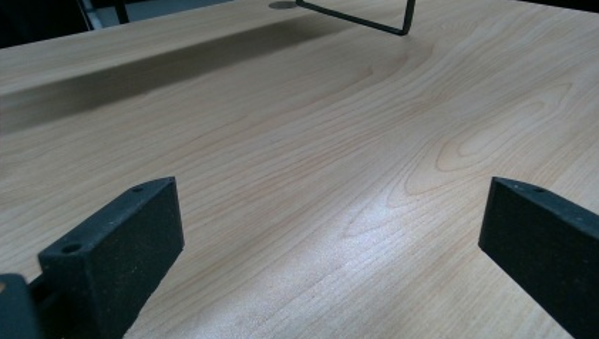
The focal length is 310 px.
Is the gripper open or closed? The gripper is open, with a wide gap between its fingers.
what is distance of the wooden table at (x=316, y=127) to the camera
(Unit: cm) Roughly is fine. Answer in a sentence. The depth is 32 cm.
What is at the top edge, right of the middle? It is a thin, dark, bent frame that looks like part of a stand.
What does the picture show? A light wood-grain surface seen between two dark gripper fingers, with a thin black frame, a round dark spot and a long shadow toward the back.
